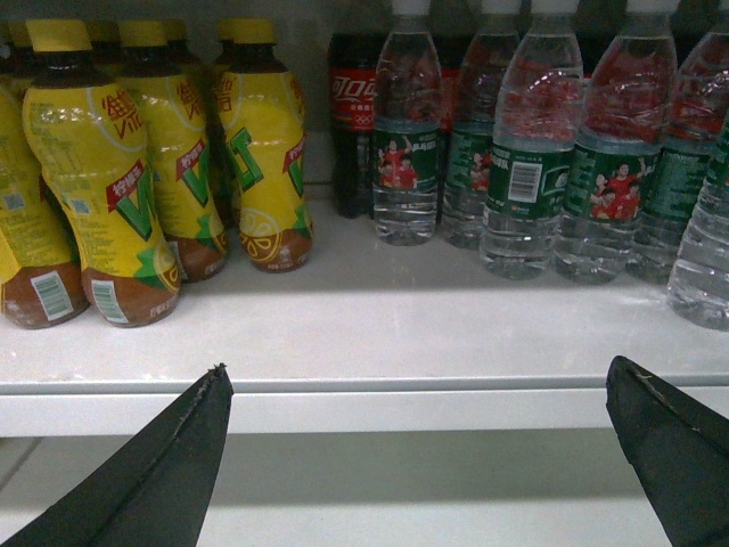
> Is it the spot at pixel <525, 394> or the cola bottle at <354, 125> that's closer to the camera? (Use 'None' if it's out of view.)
spot at pixel <525, 394>
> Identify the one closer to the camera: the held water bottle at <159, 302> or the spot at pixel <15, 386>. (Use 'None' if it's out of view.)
None
